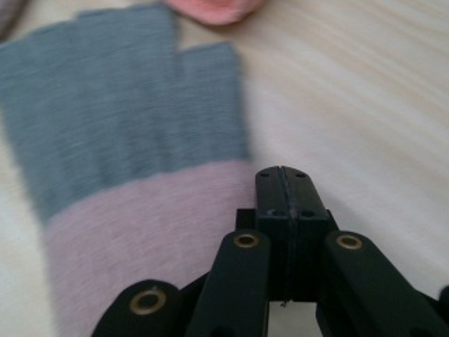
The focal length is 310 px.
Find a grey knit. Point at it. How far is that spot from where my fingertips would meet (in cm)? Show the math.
Where the fingertips would meet: at (273, 186), depth ≈ 11.2 cm
Grey knit: at (119, 107), depth ≈ 14.4 cm
Ahead = object depth - fingertip depth = 14.4 - 11.2 = 3.2 cm
Right of the fingertips ≈ -7.0 cm
Down from the fingertips ≈ -3.5 cm
Total distance = sqrt(ahead^2 + right^2 + down^2) = sqrt(3.2^2 + (-7.0)^2 + (-3.5)^2) = 8.5 cm
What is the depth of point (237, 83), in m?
0.15
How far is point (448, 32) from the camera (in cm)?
15.8
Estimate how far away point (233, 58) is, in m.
0.15
